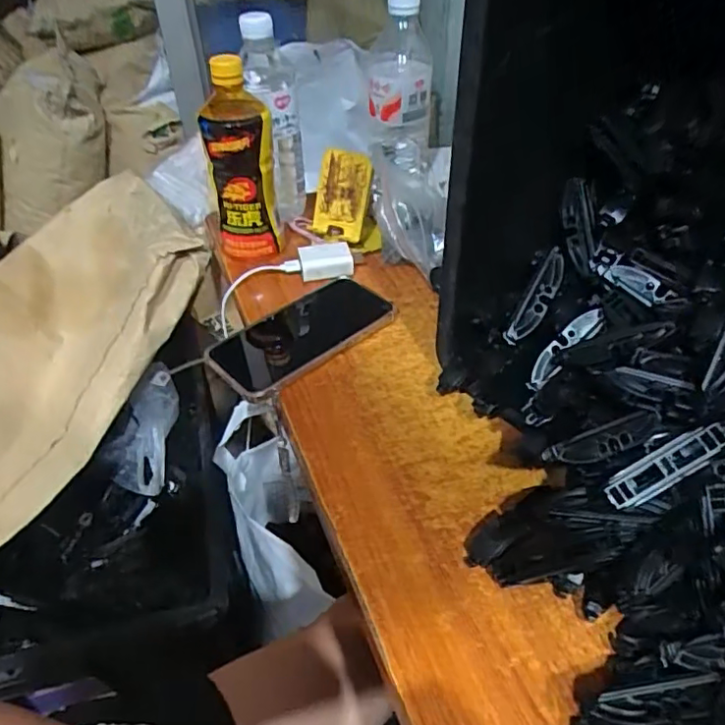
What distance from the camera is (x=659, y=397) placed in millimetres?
347

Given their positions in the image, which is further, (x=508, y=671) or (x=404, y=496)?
(x=404, y=496)

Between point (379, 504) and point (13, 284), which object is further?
point (13, 284)

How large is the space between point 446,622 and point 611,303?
0.24 m

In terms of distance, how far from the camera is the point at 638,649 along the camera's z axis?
1.007 feet

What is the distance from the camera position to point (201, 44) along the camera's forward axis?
1158 millimetres

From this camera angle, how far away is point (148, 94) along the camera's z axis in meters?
1.27

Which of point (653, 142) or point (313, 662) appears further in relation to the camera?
point (313, 662)

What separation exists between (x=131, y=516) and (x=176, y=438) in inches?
5.26

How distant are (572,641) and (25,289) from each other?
2.532ft

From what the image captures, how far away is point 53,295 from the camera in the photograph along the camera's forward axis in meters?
0.80

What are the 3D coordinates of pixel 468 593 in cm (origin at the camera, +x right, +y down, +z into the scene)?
(6.4, 13.9, 34.7)

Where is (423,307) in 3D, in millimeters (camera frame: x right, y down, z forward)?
(60, -53, 562)

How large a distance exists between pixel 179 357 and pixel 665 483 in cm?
75.5

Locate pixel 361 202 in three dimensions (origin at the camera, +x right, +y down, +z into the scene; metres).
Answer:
(-0.002, -0.168, 0.607)

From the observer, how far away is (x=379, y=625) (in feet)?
1.11

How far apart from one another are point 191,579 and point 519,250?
1.813ft

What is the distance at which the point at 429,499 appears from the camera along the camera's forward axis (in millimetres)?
398

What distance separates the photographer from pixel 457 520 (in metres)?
0.39

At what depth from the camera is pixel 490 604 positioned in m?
0.34

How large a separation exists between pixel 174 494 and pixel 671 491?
26.44 inches

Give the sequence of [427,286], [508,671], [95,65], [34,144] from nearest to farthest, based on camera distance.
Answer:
[508,671] → [427,286] → [34,144] → [95,65]

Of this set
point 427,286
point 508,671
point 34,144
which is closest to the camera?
point 508,671
